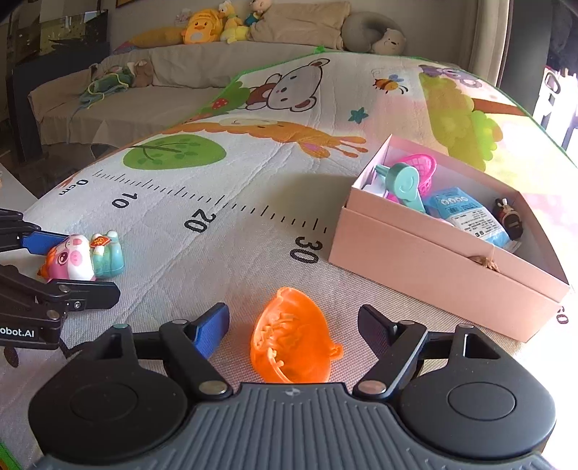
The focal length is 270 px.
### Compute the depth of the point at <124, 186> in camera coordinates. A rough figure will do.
0.27m

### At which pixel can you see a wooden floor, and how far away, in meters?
This photo doesn't show any wooden floor.

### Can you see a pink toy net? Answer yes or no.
no

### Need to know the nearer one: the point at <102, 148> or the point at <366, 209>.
the point at <366, 209>

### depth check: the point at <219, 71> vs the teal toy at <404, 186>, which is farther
the point at <219, 71>

